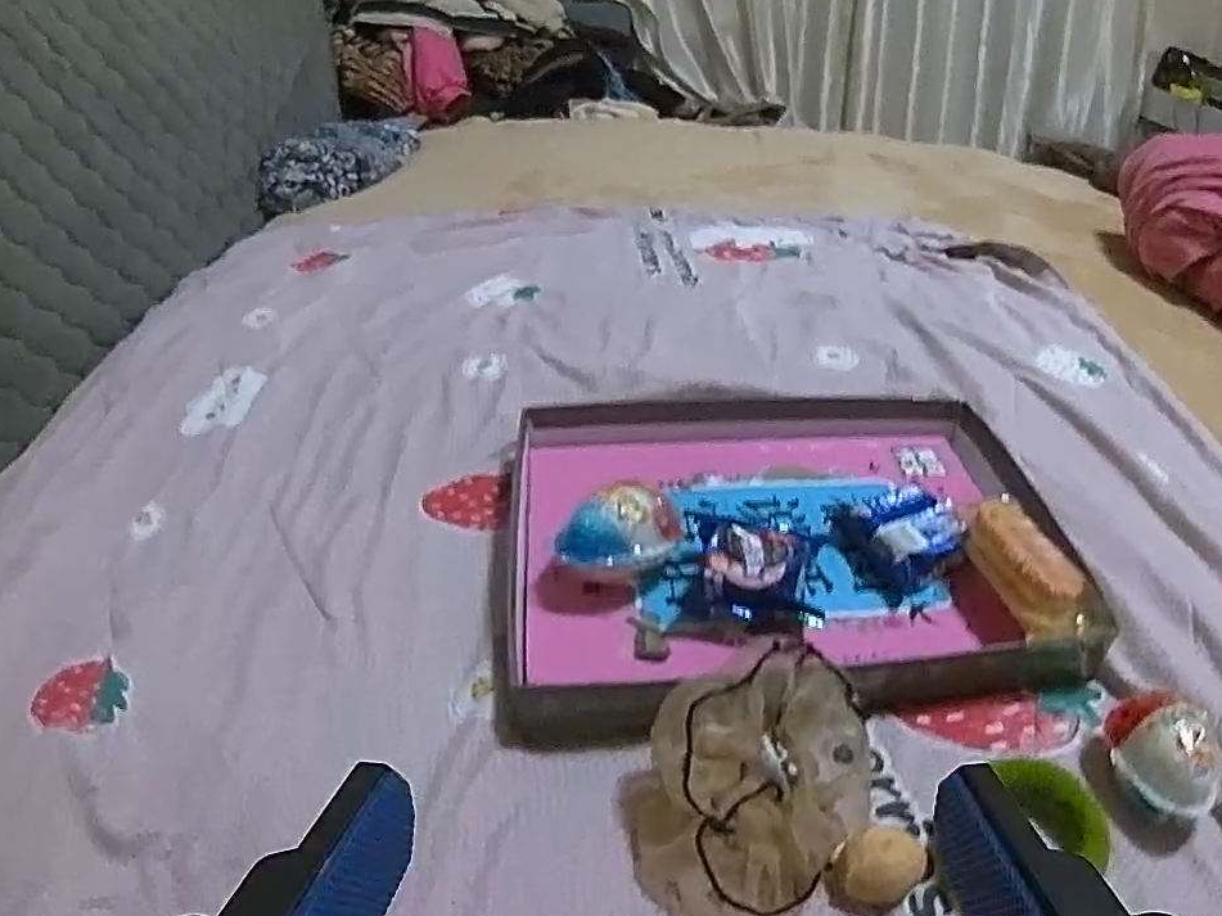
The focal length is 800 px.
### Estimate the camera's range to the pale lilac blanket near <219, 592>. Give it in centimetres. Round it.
38 centimetres.

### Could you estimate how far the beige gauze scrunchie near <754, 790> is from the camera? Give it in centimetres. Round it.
29 centimetres.

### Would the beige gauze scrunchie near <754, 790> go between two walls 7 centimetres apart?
No.

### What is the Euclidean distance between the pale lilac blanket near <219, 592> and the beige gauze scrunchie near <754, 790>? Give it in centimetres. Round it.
30 centimetres.

